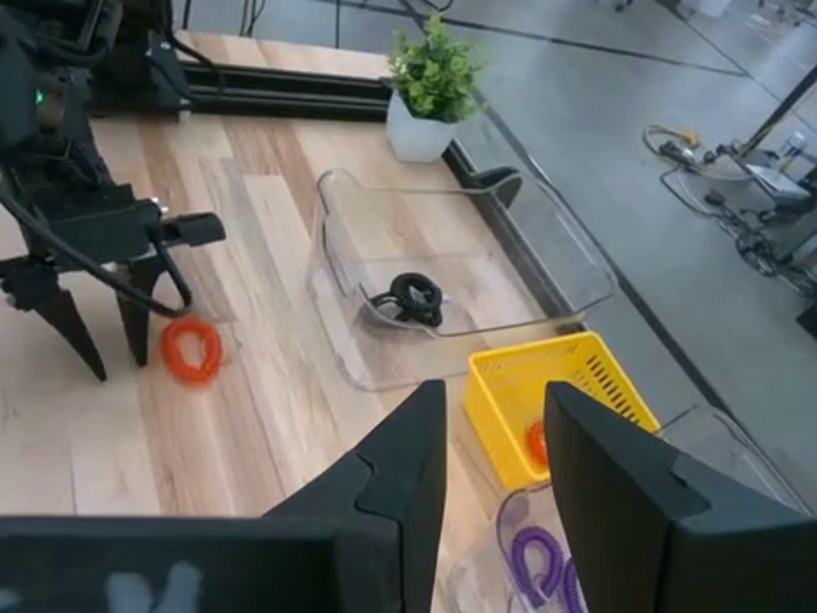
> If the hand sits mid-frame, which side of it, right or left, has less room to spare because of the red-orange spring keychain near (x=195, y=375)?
Left.
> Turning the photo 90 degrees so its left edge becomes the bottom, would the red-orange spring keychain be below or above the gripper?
Below.
